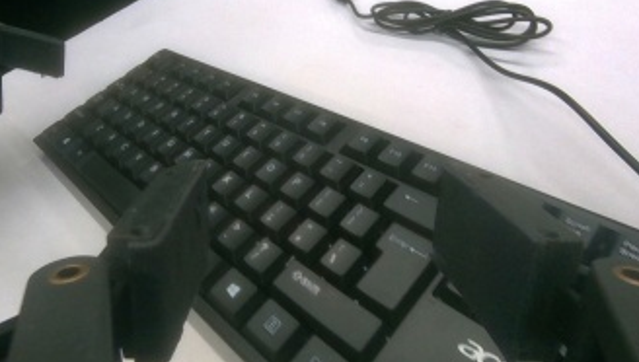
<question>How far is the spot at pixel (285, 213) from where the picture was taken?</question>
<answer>0.197m.</answer>
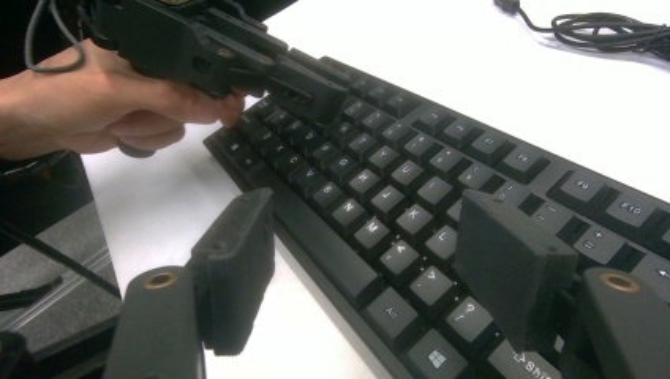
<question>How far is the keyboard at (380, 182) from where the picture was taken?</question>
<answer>0.188m.</answer>
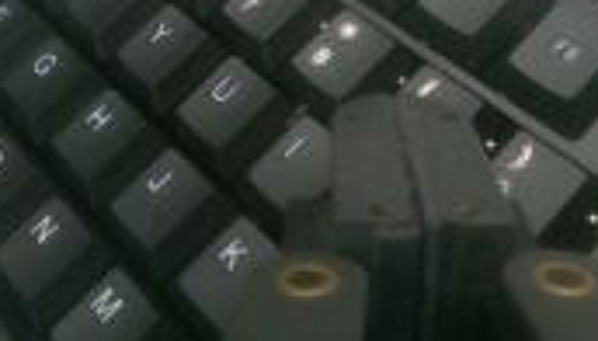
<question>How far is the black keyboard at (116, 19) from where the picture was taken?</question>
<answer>0.145m.</answer>
